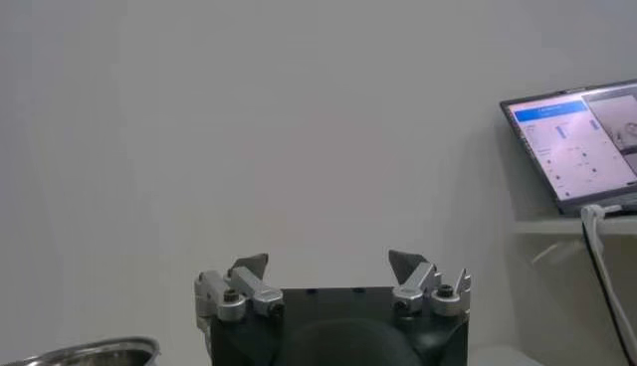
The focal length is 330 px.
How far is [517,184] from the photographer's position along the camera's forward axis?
67.4 centimetres

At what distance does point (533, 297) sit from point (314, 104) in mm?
589

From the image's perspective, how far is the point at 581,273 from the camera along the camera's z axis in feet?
2.178

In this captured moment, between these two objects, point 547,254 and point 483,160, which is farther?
point 483,160

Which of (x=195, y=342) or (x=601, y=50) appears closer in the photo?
(x=195, y=342)

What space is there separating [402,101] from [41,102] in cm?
70.5

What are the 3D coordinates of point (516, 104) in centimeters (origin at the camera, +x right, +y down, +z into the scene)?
(39.6, -16.9, 65.8)

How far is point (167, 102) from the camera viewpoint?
0.636m

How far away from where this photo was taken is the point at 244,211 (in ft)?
2.087

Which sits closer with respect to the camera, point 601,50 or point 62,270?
point 62,270

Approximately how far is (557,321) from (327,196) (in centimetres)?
52.7

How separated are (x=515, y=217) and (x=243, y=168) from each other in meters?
0.559

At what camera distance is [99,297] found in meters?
0.600

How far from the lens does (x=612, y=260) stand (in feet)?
1.981

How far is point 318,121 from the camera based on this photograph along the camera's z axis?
0.654 meters

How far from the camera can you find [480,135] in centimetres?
67.8

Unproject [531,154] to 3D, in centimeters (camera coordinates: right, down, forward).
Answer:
(39.8, -6.4, 61.2)

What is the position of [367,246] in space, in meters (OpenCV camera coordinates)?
(0.092, 0.112, 0.642)

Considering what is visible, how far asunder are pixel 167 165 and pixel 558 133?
0.766m

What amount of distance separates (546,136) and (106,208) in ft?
2.815

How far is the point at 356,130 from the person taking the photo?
65.9cm
